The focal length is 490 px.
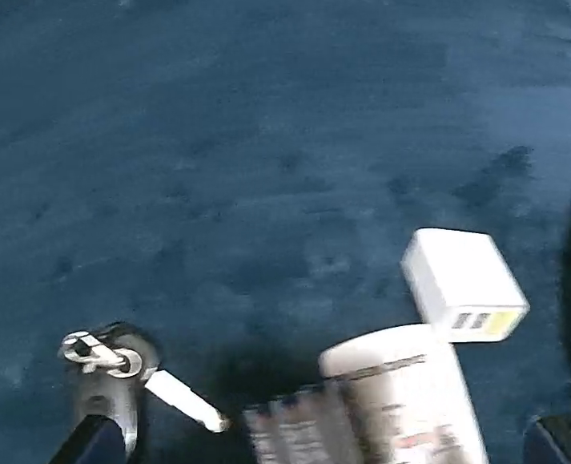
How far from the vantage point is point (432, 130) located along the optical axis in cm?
26.1

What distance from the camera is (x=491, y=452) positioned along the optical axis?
0.19m

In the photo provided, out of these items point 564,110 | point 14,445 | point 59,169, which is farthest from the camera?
point 564,110

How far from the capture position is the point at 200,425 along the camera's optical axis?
0.637 ft

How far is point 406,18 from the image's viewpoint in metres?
0.30

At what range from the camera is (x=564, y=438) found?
86 mm

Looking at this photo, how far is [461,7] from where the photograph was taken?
1.014 feet

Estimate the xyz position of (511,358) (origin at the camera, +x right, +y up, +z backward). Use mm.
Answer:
(105, -58, -208)

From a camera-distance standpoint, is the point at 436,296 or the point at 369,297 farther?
the point at 369,297

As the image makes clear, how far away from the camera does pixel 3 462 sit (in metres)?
0.18

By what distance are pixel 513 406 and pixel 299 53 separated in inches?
8.86

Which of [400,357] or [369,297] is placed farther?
[369,297]

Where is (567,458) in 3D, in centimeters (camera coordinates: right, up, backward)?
(5.6, -4.4, -7.9)

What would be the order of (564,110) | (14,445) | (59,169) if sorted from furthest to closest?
(564,110)
(59,169)
(14,445)

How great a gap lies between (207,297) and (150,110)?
111 mm

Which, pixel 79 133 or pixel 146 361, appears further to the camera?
pixel 79 133

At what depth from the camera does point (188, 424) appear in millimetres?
194

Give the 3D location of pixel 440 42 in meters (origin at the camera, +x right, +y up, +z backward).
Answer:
(0.097, 0.124, -0.291)

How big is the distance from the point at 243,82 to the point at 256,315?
0.13m

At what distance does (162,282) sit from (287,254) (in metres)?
0.06

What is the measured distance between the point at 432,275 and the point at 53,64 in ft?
0.83

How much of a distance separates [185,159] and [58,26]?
0.493 feet

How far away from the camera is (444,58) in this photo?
28.5 centimetres
